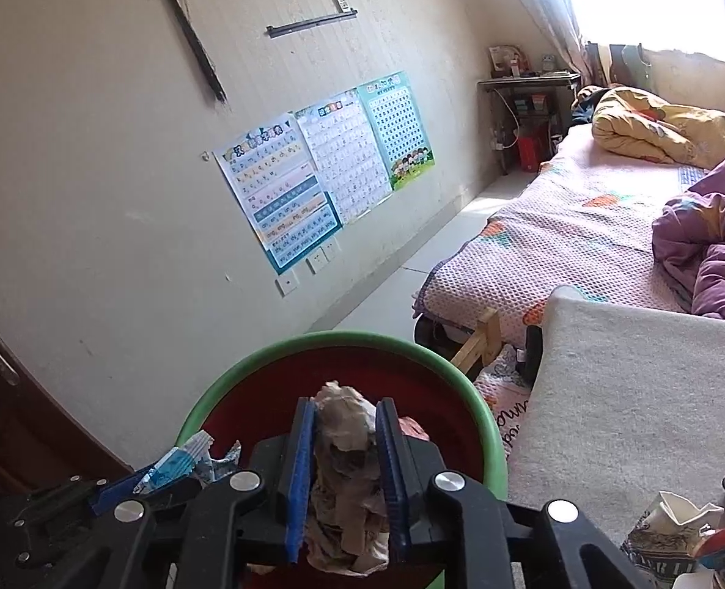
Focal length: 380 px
The point at (326, 109) lies at roughly 151.2 centimetres from the camera.
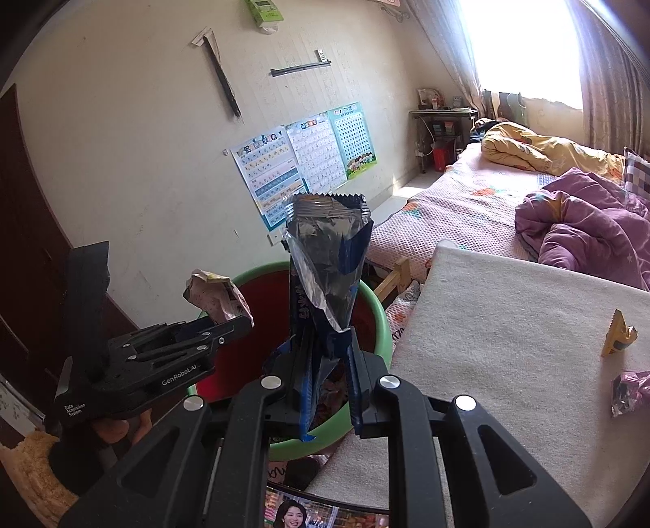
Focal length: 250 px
The point at (269, 386) lies at roughly 7.4 centimetres from the camera.
